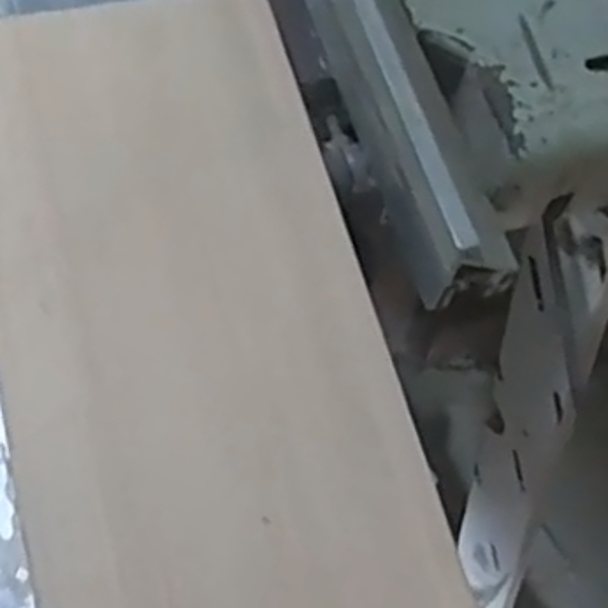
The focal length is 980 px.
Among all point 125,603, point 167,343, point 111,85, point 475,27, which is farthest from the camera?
point 475,27

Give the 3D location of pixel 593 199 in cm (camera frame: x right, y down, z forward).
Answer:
(24.0, -8.6, 81.6)

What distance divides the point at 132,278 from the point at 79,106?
0.475 feet

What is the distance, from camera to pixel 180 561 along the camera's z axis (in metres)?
0.565

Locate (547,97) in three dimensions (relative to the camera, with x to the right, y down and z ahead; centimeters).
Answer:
(18.5, -15.6, 74.9)

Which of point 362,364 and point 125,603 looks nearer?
point 125,603

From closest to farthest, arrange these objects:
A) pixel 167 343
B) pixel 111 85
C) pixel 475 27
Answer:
pixel 167 343 < pixel 111 85 < pixel 475 27

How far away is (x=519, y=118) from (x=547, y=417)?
423mm

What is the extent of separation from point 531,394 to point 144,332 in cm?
58.4

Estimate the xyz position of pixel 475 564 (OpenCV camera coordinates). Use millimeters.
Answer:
(244, 372, 1383)

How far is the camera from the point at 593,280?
89.3cm

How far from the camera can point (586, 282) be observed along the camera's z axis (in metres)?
0.902

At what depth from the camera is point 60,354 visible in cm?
60.3

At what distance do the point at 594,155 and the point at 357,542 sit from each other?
14.44 inches

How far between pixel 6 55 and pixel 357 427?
0.369 m

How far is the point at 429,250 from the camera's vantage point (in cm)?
65.3

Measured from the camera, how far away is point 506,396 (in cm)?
110.9

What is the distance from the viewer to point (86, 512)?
1.852 ft

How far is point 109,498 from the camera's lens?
568mm

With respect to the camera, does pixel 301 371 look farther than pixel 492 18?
No

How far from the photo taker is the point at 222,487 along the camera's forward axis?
584 millimetres

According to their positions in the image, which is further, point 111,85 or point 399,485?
point 111,85

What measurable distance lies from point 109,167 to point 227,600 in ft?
0.974
